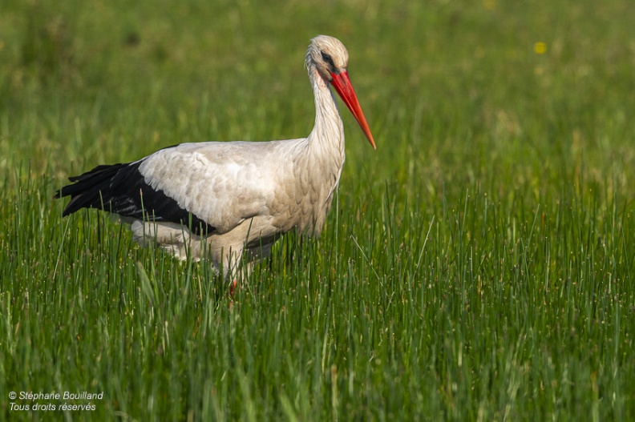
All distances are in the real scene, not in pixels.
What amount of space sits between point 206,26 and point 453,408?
24370mm

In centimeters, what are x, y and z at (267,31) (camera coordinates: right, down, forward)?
(-90, -323, 2936)

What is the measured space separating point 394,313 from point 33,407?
6.66 ft

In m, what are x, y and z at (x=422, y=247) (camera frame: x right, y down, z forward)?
(0.59, 0.20, 9.21)

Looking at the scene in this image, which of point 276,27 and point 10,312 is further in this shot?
point 276,27

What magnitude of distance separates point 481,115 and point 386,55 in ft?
28.1

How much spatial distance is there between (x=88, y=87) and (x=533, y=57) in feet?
26.8

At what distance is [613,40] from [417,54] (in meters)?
3.36

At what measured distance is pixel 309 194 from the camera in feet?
29.1

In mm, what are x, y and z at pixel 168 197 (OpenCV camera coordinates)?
(-851, -78, 9344)

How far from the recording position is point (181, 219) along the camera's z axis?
30.3 ft

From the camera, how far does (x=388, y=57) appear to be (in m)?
26.9

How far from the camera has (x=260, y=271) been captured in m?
8.56

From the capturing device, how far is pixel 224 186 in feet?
28.7

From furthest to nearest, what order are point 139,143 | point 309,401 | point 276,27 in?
point 276,27, point 139,143, point 309,401

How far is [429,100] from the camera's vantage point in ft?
69.1

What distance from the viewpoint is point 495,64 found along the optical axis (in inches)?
1019

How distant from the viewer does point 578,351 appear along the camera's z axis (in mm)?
6535

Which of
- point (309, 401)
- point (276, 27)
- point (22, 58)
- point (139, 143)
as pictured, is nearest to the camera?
point (309, 401)

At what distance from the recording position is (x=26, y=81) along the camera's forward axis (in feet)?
66.4

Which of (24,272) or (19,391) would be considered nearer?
(19,391)

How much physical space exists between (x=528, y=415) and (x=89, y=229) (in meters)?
4.17

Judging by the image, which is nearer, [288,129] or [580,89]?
[288,129]
